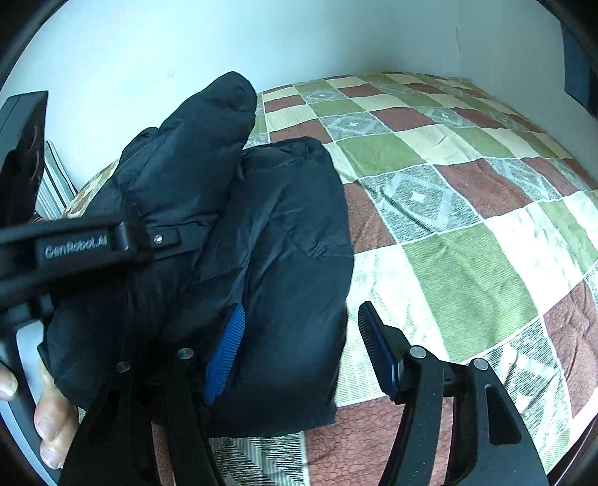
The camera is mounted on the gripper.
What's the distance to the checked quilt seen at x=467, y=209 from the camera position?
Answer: I'd estimate 0.187 m.
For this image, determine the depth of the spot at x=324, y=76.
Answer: It's 0.613 m away.
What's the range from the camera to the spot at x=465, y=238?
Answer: Approximately 0.168 m.
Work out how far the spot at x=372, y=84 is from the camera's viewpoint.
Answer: I'd say 0.495 m.
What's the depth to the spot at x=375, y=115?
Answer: Somewhere near 0.363 m.
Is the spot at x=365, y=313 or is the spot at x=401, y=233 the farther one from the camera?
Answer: The spot at x=401, y=233 is further.
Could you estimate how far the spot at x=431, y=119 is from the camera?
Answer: Roughly 0.325 m from the viewpoint.
